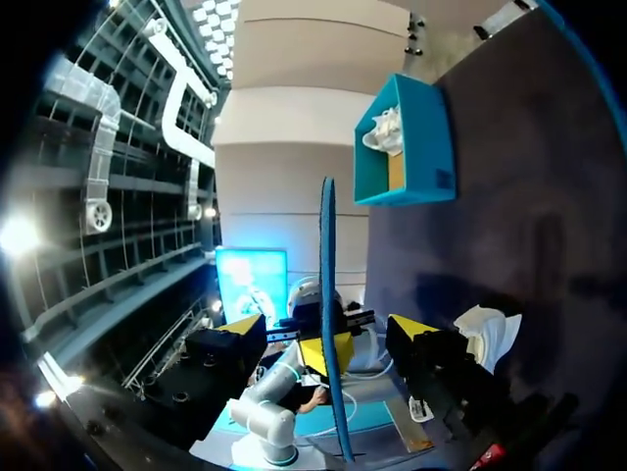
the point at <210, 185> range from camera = 230.1 in
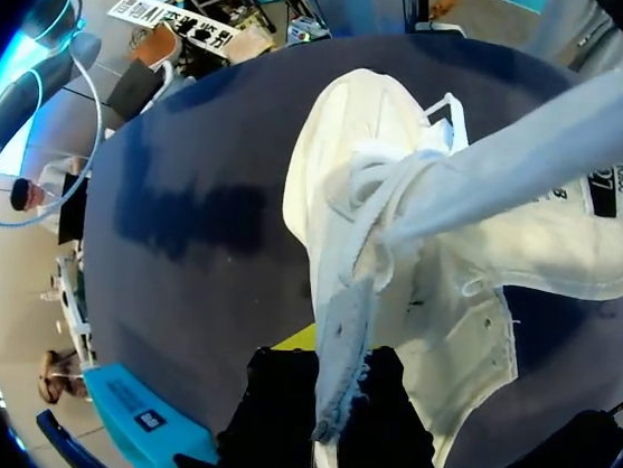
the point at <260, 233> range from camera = 10.5 in
